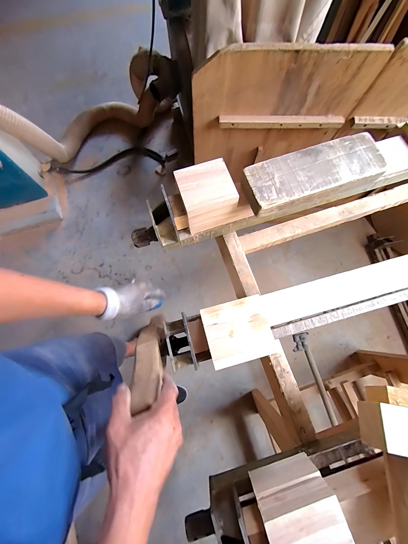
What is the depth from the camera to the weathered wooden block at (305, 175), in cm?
49.8
